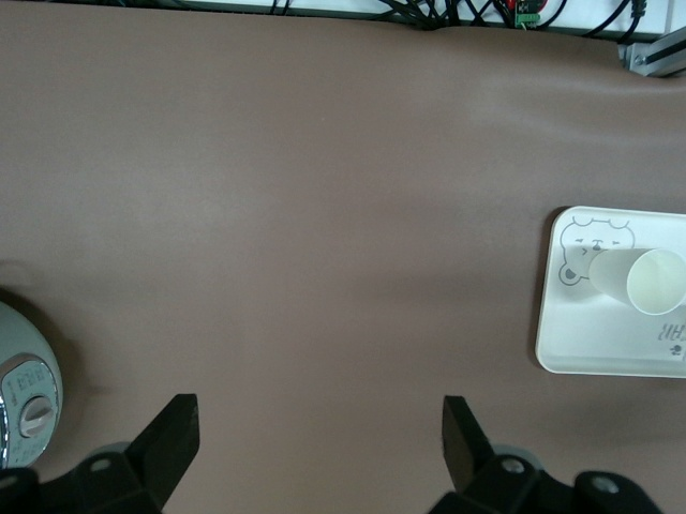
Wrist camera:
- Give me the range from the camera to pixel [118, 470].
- 10.6 cm
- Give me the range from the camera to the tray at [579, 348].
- 55.5 cm
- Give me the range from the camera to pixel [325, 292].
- 52.4 cm
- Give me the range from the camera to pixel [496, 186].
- 52.4 cm
